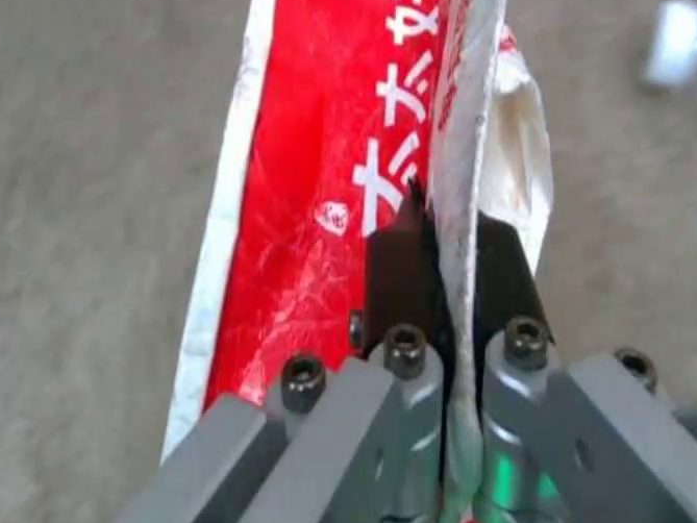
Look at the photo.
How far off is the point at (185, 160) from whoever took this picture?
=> Approximately 28.5 cm.
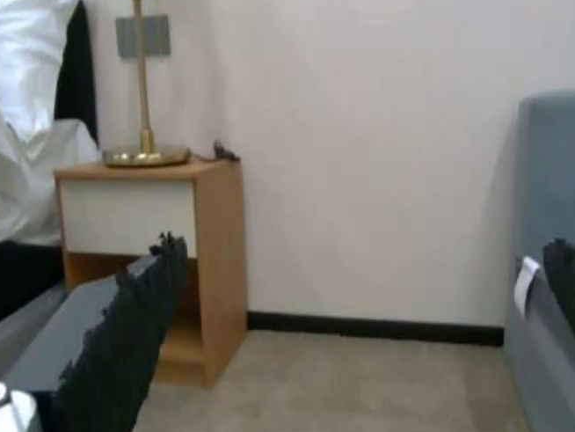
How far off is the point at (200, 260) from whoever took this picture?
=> Approximately 111.8 cm.
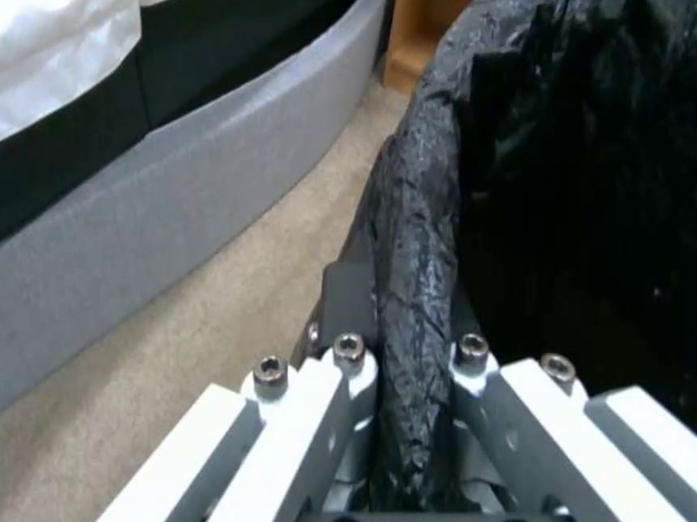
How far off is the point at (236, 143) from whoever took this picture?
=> Approximately 59.5 cm.
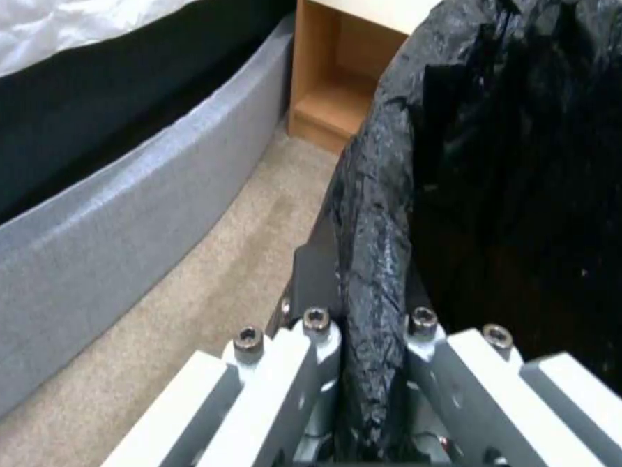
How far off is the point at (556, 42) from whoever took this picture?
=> Approximately 15.3 cm.
